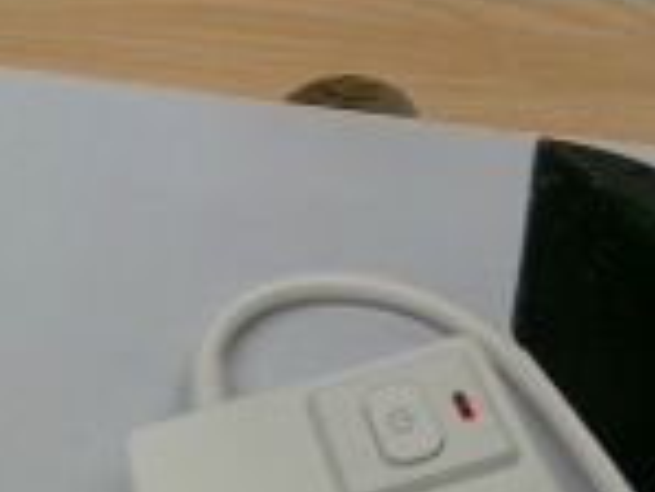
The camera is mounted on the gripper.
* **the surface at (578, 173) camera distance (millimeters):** 100
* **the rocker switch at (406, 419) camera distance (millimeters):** 218
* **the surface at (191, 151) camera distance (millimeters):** 309
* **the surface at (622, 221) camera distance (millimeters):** 92
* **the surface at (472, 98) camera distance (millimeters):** 348
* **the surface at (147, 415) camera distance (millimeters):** 250
